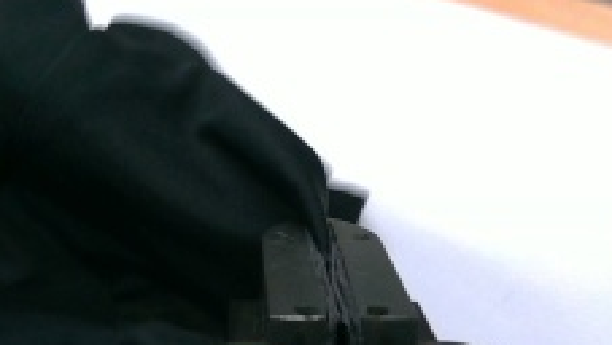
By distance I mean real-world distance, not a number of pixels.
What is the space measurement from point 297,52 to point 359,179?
0.097 m

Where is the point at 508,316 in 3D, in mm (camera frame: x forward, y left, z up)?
(224, -76, -55)

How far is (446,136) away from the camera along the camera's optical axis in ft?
0.964

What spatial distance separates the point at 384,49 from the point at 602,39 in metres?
0.161

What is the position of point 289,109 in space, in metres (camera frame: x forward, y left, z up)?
(0.297, 0.009, 0.031)

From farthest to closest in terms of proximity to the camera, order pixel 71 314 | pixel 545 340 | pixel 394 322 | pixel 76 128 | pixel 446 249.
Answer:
1. pixel 446 249
2. pixel 545 340
3. pixel 71 314
4. pixel 76 128
5. pixel 394 322

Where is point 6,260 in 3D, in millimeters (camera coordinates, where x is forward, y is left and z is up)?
(197, 106, -31)

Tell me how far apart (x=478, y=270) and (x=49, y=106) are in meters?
0.171

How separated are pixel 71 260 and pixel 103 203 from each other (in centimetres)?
3.4

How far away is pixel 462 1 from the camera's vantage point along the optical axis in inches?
16.53

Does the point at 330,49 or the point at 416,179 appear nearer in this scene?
the point at 416,179

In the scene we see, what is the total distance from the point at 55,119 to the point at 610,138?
261mm

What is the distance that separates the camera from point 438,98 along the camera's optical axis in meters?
0.313

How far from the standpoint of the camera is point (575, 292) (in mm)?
236

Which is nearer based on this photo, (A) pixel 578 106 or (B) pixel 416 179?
(B) pixel 416 179

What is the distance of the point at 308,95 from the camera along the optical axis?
30.5 centimetres

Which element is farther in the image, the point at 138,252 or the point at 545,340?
the point at 545,340

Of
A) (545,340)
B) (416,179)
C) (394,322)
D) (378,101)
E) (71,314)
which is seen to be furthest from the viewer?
(378,101)

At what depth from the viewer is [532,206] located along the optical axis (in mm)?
267

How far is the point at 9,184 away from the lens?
0.201 metres

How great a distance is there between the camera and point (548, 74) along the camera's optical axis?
13.28 inches

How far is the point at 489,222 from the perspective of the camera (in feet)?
0.845
